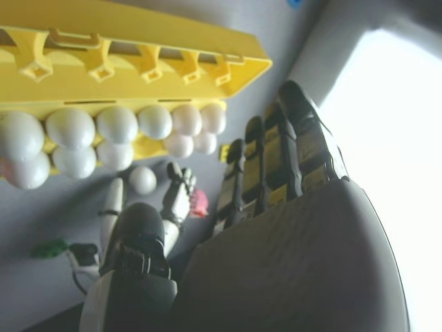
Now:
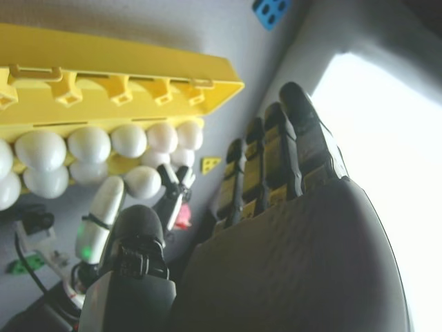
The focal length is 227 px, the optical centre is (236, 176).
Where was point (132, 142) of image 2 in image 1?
[159, 123]
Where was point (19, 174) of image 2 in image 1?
[49, 154]
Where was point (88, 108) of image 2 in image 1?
[117, 86]
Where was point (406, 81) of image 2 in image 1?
out of view
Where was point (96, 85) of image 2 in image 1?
[125, 62]
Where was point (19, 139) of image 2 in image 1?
[50, 116]
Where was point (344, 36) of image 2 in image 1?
[376, 12]
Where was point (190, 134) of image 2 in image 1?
[213, 117]
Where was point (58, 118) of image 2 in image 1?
[88, 95]
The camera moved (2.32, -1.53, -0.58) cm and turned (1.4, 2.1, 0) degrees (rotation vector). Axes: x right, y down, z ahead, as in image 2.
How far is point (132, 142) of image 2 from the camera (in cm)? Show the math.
Same point in image 1: (159, 123)
Lens distortion: small
Without the rotation = (159, 123) rotated by (-1.4, -2.1, 0) degrees = (150, 128)
Shift in x = 150 − 132 = 18 px
Pixels from centre = 150 − 236 = -86 px
Depth = (focal length × move right − pixels from centre × move ahead) / shift = (227 × 2.32 − (-86) × (-0.58)) / 18 = (526.64 − 49.88) / 18 = 476.76 / 18 = 26.5 cm
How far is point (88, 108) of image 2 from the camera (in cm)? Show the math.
Same point in image 1: (117, 86)
Lens distortion: small
Without the rotation = (117, 86) rotated by (-1.4, -2.1, 0) degrees = (107, 91)
Shift in x = 107 − 88 = 19 px
Pixels from centre = 107 − 236 = -129 px
Depth = (focal length × move right − pixels from centre × move ahead) / shift = (227 × 2.32 − (-129) × (-0.58)) / 19 = (526.64 − 74.82) / 19 = 451.82 / 19 = 23.8 cm
